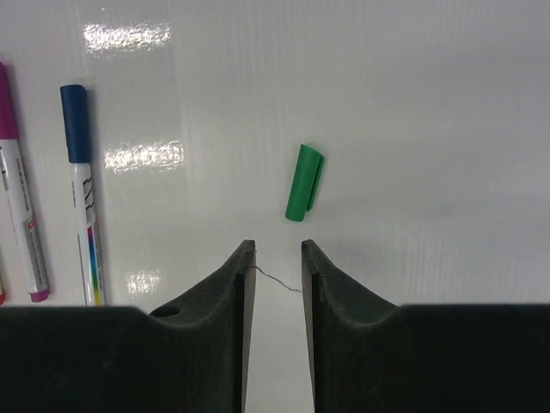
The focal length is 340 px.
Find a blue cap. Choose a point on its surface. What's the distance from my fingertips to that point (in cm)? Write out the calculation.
Where the fingertips would meet: at (278, 247), depth ≈ 15.0 cm
Blue cap: at (73, 94), depth ≈ 17.8 cm
Ahead = object depth - fingertip depth = 17.8 - 15.0 = 2.8 cm
Right of the fingertips ≈ -10.9 cm
Down from the fingertips ≈ -7.8 cm
Distance = √(ahead² + right² + down²) = √(2.8² + (-10.9)² + (-7.8)²) = 13.7 cm
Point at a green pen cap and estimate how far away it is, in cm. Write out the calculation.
Pixel: (310, 163)
Edges: (297, 221), (313, 149)
Size in pixels = √((313 - 297)² + (221 - 149)²) = 74 px
True size ≈ 4.0 cm
Depth = focal length · true size / size in pixels = 340 · 4.0 / 74 = 18.4 cm
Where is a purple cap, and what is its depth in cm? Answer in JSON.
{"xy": [9, 126], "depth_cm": 18.6}
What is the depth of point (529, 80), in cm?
17.3
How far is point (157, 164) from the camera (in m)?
0.193
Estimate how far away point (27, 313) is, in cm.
3.5
